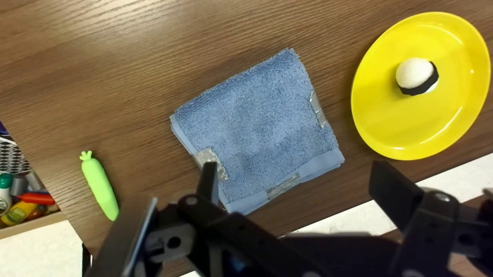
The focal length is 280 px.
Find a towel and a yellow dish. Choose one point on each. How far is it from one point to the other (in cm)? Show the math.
Towel: pixel (257, 131), depth: about 34.2 cm
Yellow dish: pixel (385, 111), depth: about 36.5 cm
Gap in the image plane: about 16.8 cm
Depth gap = 36.5 - 34.2 = 2.3 cm
Distance = sqrt(gap in the image plane^2 + depth gap^2) = sqrt(16.8^2 + 2.3^2) = 17.0 cm
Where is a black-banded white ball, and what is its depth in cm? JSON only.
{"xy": [415, 74], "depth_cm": 31.8}
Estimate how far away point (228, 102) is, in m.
0.332
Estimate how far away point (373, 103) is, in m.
0.359
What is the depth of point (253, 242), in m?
0.083
